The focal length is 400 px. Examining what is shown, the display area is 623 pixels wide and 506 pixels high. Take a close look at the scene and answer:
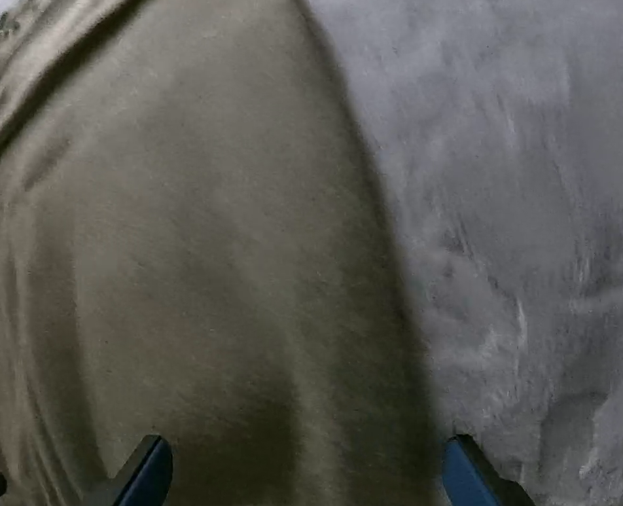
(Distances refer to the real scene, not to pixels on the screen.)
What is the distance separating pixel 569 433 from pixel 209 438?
0.413 ft

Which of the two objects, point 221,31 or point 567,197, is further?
point 221,31

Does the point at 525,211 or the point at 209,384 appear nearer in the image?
the point at 525,211

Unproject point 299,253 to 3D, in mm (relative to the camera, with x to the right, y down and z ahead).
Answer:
(-4, 0, 128)

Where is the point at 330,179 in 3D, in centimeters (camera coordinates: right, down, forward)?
(0.6, -2.4, 12.7)

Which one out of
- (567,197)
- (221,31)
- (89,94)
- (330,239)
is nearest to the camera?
(567,197)

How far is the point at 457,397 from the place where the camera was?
107 millimetres

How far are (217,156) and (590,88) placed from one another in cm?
12.9

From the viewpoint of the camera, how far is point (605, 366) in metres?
0.087

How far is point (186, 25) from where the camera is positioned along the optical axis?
16.7 cm

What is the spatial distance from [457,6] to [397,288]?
0.323 feet

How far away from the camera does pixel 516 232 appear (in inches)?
4.11

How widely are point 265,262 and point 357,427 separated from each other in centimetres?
6.1

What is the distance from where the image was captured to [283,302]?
0.129 metres

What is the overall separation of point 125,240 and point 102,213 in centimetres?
2.5

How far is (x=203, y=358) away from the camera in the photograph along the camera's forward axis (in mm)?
140

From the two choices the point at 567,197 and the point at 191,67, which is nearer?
the point at 567,197

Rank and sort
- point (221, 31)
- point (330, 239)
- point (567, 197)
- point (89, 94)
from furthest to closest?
point (89, 94), point (221, 31), point (330, 239), point (567, 197)

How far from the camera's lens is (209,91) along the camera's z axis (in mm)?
152

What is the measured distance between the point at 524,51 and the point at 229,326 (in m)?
0.135

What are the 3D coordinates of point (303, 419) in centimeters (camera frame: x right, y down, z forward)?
(-0.2, 5.4, 12.2)

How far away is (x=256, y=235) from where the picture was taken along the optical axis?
0.446 feet

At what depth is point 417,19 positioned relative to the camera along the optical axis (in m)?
0.116
